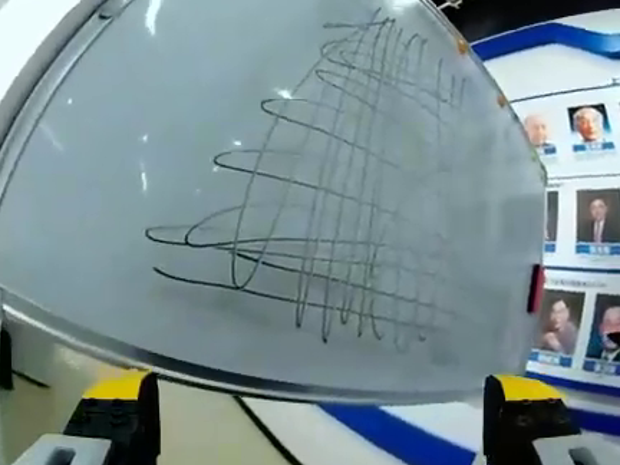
The surface at 309,155 appears at a camera distance of 24.0 cm.
The distance from the camera to the surface at 178,132 comes out to 18.4 cm.
Taking depth into account, the scribbles near 330,195 and the red eraser near 534,287 are 58.3 cm apart.
distance from the surface at 142,96 to the surface at 210,200 is roughly 8.9 cm
The camera's distance to the red eraser near 534,287 is greater than its distance to the surface at 210,200 by 33.8 cm.
